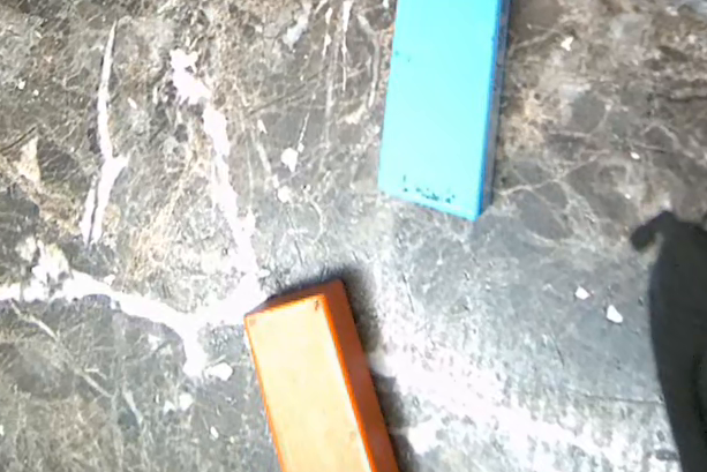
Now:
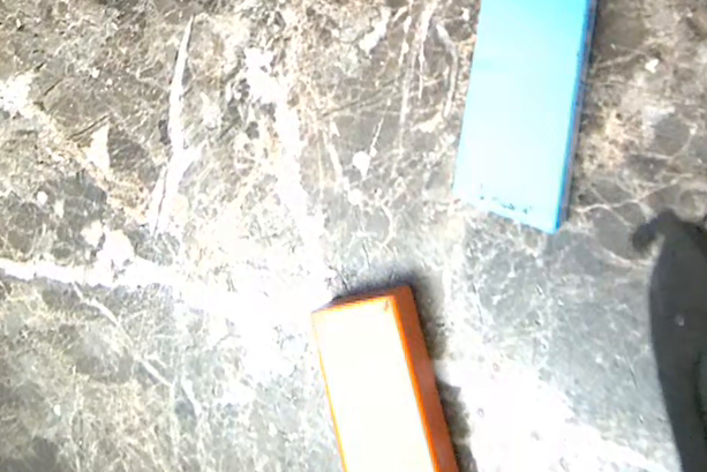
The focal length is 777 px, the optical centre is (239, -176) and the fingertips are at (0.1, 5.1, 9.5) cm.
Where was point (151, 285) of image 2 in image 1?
[88, 297]
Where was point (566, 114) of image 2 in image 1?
[486, 97]
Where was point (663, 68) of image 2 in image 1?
[578, 45]
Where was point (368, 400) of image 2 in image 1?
[303, 398]
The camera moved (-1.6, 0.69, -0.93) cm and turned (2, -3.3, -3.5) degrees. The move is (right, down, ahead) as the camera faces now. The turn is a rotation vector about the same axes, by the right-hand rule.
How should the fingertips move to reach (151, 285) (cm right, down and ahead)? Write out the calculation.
Match in image 1: (88, 297)
Lens distortion: small
With the camera's turn undone = (88, 297) rotated by (-2, 3.3, 3.5) degrees = (102, 321)
Shift in x = 102 − 151 = -49 px
Pixels from centre = 102 − 239 = -137 px
Depth = (focal length × move right − pixels from centre × move ahead) / shift = (777 × (-1.6) − (-137) × (-0.93)) / (-49) = (-1243.2 − 127.41) / (-49) = -1370.61 / (-49) = 28.0 cm
Right of the camera ≈ -3.2 cm
Down from the camera ≈ 15.5 cm
Offset = (right, down, depth) − fingertips = (-3.2, 15.5, 28.0) − (0.1, 5.1, 9.5) = (-3.3, 10.4, 18.5) cm
Between the fingers? no
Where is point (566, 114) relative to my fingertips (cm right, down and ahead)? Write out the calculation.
Match in image 1: (486, 97)
Lens distortion: small
With the camera's turn undone = (486, 97) rotated by (-2, 3.3, 3.5) degrees = (521, 150)
Shift in x = 521 − 566 = -45 px
Pixels from centre = 521 − 239 = 282 px
Depth = (focal length × move right − pixels from centre × move ahead) / shift = (777 × (-1.6) − 282 × (-0.93)) / (-45) = (-1243.2 − (-262.26)) / (-45) = -980.94 / (-45) = 21.8 cm
Right of the camera ≈ 9.2 cm
Down from the camera ≈ 7.5 cm
Offset = (right, down, depth) − fingertips = (9.2, 7.5, 21.8) − (0.1, 5.1, 9.5) = (9.1, 2.4, 12.3) cm
Between the fingers? no
